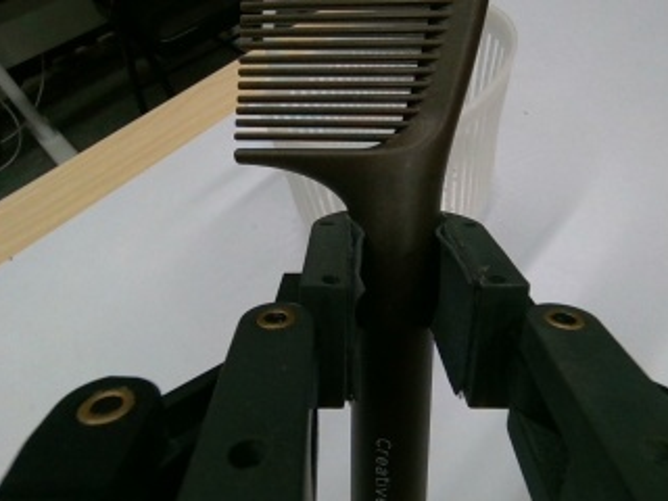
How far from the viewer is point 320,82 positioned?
9.6 cm

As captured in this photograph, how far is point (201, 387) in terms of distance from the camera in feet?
0.238

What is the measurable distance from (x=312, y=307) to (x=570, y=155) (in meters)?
0.273

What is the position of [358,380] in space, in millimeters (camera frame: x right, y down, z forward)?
(5, 28, 98)

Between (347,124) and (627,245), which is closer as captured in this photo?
(347,124)

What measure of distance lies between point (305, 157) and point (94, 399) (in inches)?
2.24

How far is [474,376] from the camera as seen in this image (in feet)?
0.263

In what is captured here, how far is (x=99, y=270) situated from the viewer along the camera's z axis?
0.286m

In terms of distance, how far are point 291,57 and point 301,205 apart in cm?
16.3

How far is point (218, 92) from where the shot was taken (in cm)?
42.6

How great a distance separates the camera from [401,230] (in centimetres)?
9.5

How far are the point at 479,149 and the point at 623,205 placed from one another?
0.110m

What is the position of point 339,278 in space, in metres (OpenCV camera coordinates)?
(0.001, 0.005, 0.079)

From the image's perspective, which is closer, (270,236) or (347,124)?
(347,124)

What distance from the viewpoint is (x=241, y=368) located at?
6.3 centimetres

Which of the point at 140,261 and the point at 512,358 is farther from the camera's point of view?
the point at 140,261

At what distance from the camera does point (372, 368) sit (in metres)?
0.100

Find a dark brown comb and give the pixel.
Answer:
(395,157)
